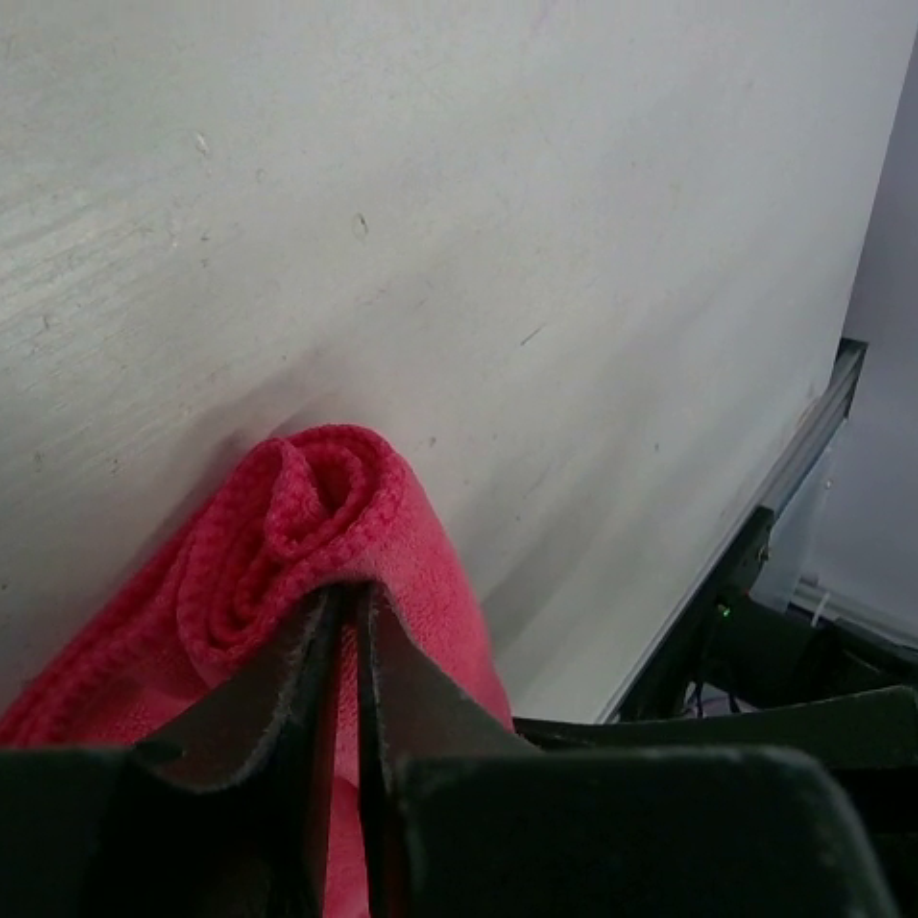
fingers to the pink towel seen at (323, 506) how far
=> about 18 millimetres
